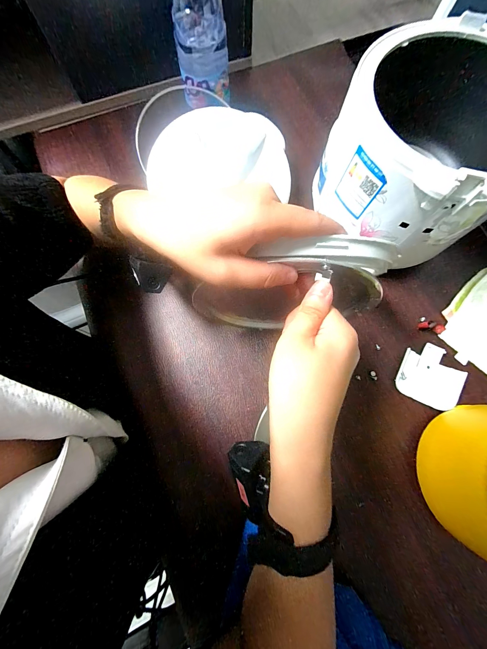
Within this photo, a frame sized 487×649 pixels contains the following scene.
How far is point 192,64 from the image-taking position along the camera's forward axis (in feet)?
1.250

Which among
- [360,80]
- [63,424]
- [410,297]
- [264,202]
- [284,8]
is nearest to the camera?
[264,202]

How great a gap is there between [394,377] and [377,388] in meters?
0.026

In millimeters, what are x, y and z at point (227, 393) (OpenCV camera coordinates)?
(-22, 91, 352)

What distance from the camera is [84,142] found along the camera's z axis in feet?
1.614

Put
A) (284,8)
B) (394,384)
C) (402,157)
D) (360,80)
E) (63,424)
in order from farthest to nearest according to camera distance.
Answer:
(284,8)
(394,384)
(360,80)
(402,157)
(63,424)

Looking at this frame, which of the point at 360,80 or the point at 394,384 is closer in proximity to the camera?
the point at 360,80

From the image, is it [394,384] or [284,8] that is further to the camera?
[284,8]

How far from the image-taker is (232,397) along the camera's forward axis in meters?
0.351

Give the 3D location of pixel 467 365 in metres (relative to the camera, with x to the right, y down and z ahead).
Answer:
(0.311, 0.057, 0.369)

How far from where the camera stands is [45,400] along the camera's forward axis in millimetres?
174

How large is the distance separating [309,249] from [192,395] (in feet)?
0.808

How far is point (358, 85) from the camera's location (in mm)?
263

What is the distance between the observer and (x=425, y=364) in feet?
1.185

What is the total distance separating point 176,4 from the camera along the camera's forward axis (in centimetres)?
32.1

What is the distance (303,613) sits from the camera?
0.240 meters

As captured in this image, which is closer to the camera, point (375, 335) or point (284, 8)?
point (375, 335)

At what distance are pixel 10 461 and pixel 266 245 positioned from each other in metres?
0.210

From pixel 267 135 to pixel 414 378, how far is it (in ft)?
1.283

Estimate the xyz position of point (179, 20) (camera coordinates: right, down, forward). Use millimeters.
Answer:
(-80, -383, 335)

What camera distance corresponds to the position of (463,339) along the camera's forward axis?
37.7 cm

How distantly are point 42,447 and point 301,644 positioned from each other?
0.264m

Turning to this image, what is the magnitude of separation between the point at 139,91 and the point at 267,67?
0.249 m
